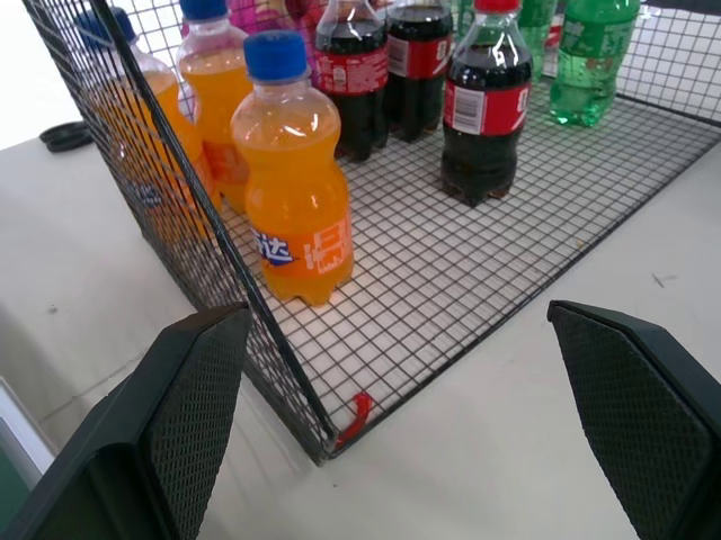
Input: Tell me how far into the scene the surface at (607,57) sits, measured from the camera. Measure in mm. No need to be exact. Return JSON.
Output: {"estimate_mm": 392}
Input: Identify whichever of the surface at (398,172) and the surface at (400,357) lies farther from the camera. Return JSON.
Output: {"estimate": "surface at (398,172)"}
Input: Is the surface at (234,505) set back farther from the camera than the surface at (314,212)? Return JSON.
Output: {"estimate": false}
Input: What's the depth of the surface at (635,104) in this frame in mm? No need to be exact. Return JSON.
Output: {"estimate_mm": 478}
